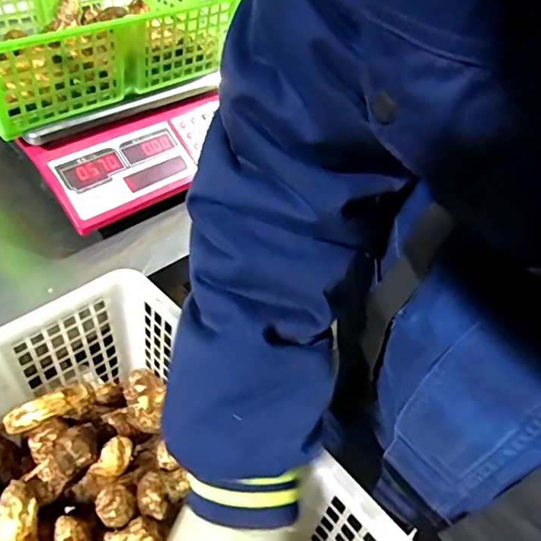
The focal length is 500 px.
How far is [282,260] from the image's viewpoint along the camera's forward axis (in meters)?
0.322

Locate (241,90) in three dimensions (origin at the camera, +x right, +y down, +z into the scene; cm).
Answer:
(-1.7, -10.6, 28.6)

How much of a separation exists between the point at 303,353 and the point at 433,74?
0.608ft

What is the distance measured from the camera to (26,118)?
1.613ft

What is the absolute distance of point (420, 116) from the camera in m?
0.203

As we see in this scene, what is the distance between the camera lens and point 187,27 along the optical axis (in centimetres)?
56.2

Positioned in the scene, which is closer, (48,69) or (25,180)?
(48,69)

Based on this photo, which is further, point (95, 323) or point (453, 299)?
point (95, 323)

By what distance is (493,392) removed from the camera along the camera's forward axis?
30.0cm

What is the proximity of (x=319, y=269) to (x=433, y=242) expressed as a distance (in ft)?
0.243

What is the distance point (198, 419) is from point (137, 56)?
0.419 metres

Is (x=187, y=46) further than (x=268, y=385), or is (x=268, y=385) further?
(x=187, y=46)

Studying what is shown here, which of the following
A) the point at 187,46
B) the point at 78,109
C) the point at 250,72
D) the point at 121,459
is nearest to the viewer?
the point at 250,72

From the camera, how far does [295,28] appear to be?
253 mm

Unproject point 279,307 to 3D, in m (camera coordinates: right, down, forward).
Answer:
(0.005, 0.023, 0.320)

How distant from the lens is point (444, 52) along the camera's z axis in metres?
0.184

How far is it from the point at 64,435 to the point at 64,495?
0.170ft

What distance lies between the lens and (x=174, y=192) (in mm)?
594

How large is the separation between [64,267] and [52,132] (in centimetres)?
14.6

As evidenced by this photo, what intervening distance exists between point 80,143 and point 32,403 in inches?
11.01

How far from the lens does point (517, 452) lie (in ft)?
0.982

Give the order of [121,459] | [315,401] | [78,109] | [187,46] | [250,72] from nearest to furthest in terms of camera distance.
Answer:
[250,72], [315,401], [121,459], [78,109], [187,46]

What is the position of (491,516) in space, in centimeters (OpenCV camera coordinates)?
(13.6, 15.1, 33.2)
